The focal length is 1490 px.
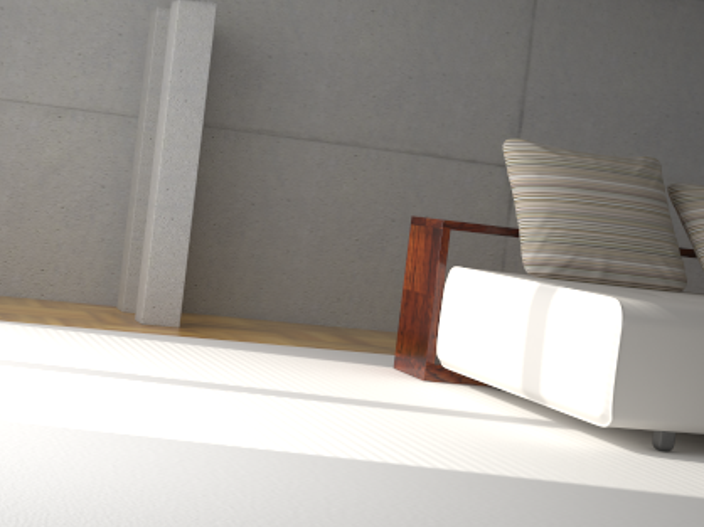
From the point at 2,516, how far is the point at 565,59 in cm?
676

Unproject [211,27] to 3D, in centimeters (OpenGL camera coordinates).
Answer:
(-72, 121, -761)

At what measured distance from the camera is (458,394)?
621 cm

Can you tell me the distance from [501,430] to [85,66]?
13.3 ft

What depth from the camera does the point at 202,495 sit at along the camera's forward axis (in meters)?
3.54

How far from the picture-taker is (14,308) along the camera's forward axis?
7.64 meters

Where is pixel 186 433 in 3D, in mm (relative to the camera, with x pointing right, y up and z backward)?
(-492, -503, -4409)

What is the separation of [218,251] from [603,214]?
2885 mm

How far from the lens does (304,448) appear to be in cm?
439

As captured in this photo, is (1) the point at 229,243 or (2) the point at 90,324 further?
(1) the point at 229,243

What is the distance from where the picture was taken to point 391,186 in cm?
899

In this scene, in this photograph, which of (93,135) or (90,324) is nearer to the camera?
(90,324)

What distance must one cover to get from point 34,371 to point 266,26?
12.5 feet

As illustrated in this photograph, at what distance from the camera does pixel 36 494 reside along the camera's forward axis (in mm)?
3342

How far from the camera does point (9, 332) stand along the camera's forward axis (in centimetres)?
652

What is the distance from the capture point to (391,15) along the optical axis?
8.91 m

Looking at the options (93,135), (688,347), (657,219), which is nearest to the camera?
(688,347)

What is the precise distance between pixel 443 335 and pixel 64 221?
2.85 m

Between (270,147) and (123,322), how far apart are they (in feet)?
5.38

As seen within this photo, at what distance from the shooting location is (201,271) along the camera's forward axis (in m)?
8.67

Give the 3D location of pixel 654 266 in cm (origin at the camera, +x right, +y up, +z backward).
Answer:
(132, -1, -650)

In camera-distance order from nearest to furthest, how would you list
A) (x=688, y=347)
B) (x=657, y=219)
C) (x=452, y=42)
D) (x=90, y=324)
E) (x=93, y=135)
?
(x=688, y=347)
(x=657, y=219)
(x=90, y=324)
(x=93, y=135)
(x=452, y=42)

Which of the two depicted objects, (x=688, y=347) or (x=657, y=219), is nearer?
(x=688, y=347)
